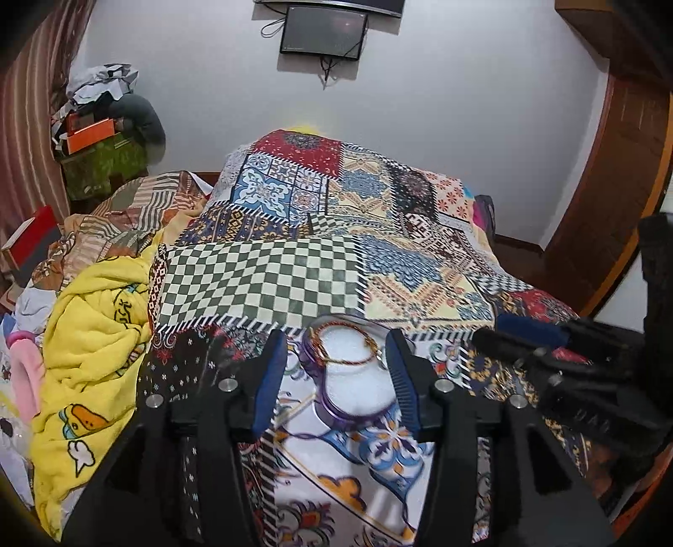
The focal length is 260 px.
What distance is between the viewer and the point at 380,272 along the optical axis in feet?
0.998

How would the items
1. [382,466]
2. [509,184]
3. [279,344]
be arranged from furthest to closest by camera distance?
[509,184] > [382,466] > [279,344]

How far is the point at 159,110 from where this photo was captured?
1050 millimetres

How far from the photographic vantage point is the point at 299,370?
0.715ft

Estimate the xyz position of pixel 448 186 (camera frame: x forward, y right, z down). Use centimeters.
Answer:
(74.9, 35.8, -27.5)

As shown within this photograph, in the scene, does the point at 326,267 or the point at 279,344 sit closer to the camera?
the point at 279,344

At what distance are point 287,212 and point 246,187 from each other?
10.2 centimetres

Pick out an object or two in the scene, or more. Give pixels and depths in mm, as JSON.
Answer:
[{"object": "heart-shaped box", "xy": [358, 391], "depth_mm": 187}]

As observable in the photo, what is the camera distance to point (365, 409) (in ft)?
0.563

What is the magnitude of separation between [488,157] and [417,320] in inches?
63.64

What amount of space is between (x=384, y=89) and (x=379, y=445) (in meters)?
1.481

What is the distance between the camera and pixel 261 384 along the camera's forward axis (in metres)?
0.079

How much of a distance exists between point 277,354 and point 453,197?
2.569 ft

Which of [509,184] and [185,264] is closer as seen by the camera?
[185,264]

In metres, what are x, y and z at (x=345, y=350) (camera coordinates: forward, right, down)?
(0.218, 0.007, 0.069)

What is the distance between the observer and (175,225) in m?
0.465

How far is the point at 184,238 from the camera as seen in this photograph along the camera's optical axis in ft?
1.419

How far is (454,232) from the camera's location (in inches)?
26.09
